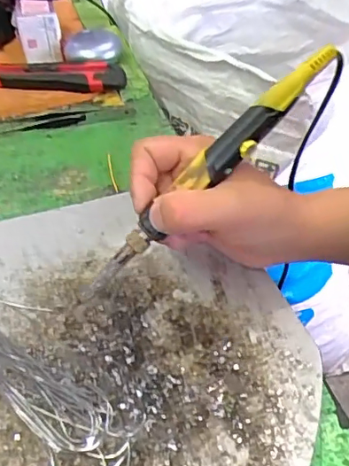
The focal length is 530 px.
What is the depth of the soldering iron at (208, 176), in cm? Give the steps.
Opposite edges: (87, 297), (344, 60)
True size parallel to the image plane: about 19.7 cm
Size in pixels = sqrt((344 - 87)^2 + (297 - 60)^2) = 350 px
Depth = focal length * true size / size in pixels = 530 * 19.7 / 350 = 29.8 cm
